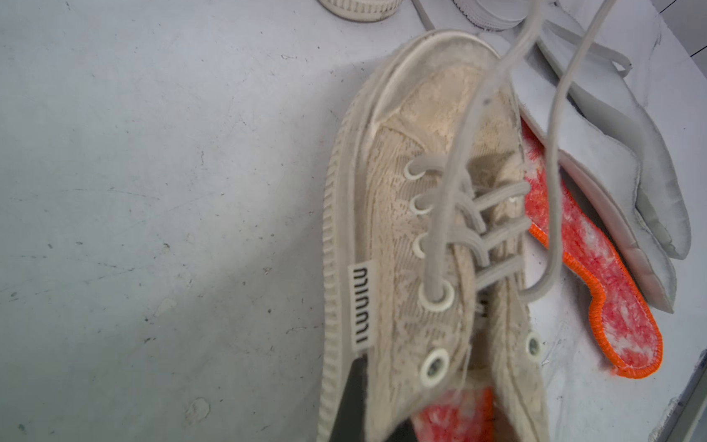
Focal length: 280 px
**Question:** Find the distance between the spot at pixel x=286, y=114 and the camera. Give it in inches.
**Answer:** Around 6.9 in

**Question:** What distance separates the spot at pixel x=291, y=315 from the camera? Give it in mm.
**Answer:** Around 149 mm

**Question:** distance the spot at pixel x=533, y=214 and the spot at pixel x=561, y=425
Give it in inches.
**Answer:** Around 5.0 in

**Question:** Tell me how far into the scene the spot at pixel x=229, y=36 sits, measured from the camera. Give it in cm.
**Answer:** Around 17.6 cm

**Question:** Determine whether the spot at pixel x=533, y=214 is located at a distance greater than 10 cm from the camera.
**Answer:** Yes

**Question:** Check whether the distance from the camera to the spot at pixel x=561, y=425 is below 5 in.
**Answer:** No

